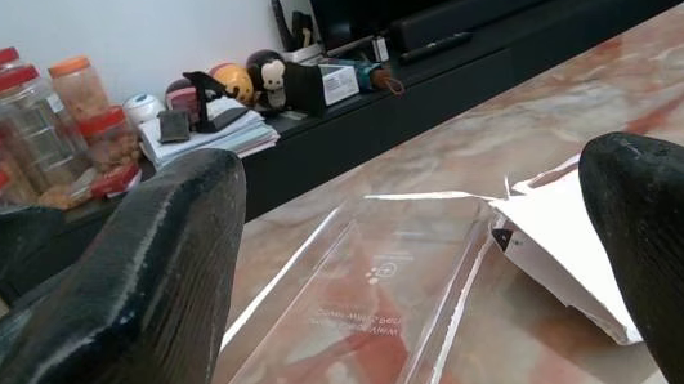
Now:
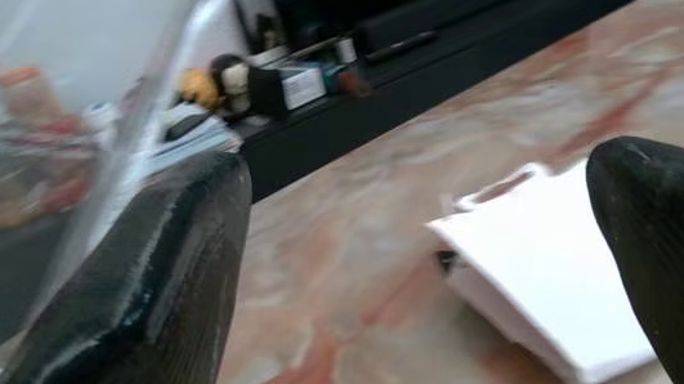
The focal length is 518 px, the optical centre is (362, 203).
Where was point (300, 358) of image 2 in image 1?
[369, 322]
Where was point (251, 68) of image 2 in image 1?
[289, 65]
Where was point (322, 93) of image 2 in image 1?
[357, 90]
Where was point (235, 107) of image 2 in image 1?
[271, 102]
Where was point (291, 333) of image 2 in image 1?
[359, 300]
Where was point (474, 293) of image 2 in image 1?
[532, 266]
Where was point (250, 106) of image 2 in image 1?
[286, 102]
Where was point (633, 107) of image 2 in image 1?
[675, 108]
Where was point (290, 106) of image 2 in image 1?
[328, 101]
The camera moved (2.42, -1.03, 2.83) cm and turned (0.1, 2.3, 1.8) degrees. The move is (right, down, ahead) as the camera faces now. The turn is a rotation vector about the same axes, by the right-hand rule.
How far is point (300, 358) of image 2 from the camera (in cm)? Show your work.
In image 1: (369, 322)
Lens distortion: small
Without the rotation = (369, 322) rotated by (-0.1, -2.3, -1.8) degrees = (352, 323)
Parallax in x = 352 - 300 = 52 px
Pixels from centre = 352 - 362 = -10 px
Depth = (focal length × move right - pixels from centre × move ahead) / parallax = (518 × 2.42 - (-10) × 2.83) / 52 = (1253.56 - (-28.3)) / 52 = 1281.86 / 52 = 24.7 cm
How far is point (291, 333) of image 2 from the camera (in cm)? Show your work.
In image 1: (359, 300)
Lens distortion: small
Without the rotation = (359, 300) rotated by (-0.1, -2.3, -1.8) degrees = (341, 301)
Parallax in x = 341 - 291 = 50 px
Pixels from centre = 341 - 362 = -21 px
Depth = (focal length × move right - pixels from centre × move ahead) / parallax = (518 × 2.42 - (-21) × 2.83) / 50 = (1253.56 - (-59.43)) / 50 = 1312.99 / 50 = 26.3 cm
